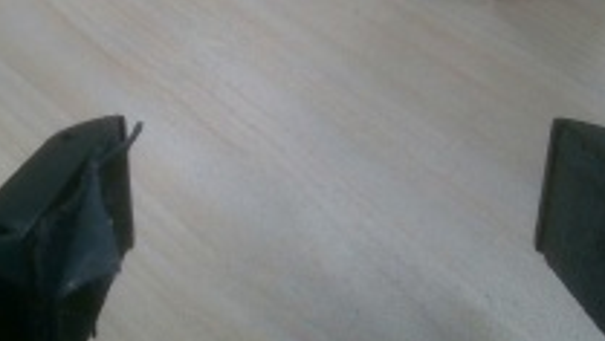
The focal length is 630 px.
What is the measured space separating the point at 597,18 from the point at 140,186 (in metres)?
0.130

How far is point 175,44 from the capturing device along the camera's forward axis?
17.4 cm

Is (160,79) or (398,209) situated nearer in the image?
(398,209)

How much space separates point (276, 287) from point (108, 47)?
0.279 feet

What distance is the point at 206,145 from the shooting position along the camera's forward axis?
6.22 inches

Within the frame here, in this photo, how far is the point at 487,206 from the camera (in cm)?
14.8

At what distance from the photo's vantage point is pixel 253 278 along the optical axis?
0.465ft

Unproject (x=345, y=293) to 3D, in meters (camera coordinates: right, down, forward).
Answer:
(0.009, 0.026, 0.140)

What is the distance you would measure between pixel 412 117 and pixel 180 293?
0.071 m

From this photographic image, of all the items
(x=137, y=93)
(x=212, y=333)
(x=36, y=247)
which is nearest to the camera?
(x=36, y=247)

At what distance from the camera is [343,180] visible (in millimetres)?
152

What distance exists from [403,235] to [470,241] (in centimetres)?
1.5

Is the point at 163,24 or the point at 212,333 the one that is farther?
the point at 163,24

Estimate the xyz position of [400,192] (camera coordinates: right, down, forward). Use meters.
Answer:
(0.023, 0.005, 0.150)

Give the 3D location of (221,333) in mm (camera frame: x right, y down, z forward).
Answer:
(-17, 34, 137)

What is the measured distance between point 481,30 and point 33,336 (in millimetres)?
142

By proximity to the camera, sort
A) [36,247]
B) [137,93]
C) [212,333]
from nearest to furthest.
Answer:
[36,247], [212,333], [137,93]

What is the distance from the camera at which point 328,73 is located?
16.7 centimetres

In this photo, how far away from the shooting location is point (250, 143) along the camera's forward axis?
0.158m

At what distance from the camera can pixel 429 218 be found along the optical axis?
0.147 metres

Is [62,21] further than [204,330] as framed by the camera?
Yes

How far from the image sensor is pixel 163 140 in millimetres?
159
